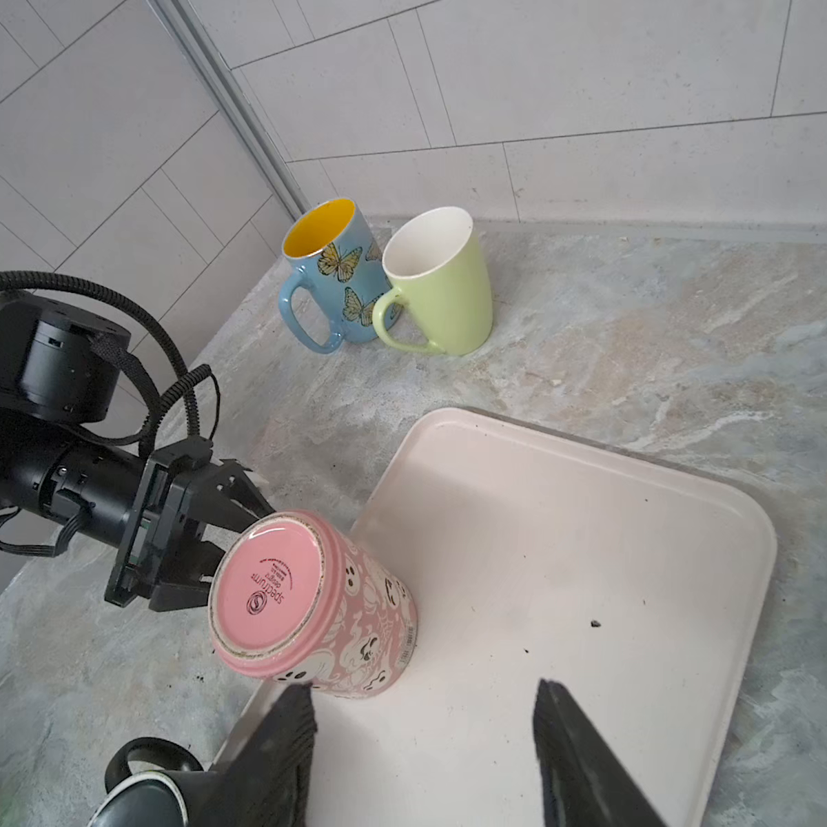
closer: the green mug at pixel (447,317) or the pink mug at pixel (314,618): pink mug
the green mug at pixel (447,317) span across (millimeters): 88
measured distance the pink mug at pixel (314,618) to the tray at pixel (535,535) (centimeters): 16.7
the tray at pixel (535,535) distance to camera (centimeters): 33.1
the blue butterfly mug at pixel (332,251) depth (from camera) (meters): 0.436
